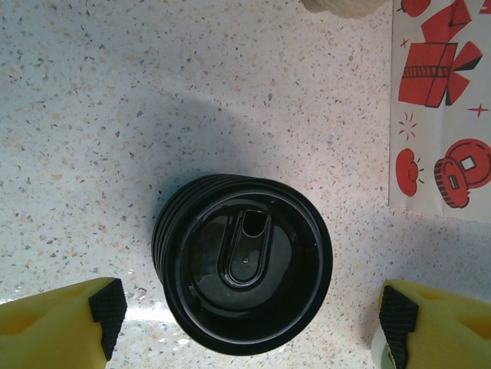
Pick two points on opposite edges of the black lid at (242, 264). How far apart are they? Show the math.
Physical size ~ 9.0 cm
Edges: (242, 177), (242, 354)
Size in pixels = 354 - 177 = 177 px
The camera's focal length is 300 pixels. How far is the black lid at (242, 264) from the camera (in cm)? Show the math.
Depth = focal length * physical size / size in pixels = 300 * 9.0 / 177 = 15.3 cm
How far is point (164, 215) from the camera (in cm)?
17.2
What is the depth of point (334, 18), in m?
0.242
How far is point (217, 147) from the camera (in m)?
0.213
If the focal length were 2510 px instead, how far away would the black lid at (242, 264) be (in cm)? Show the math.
Depth = focal length * physical size / size in pixels = 2510 * 9.0 / 177 = 127.6 cm
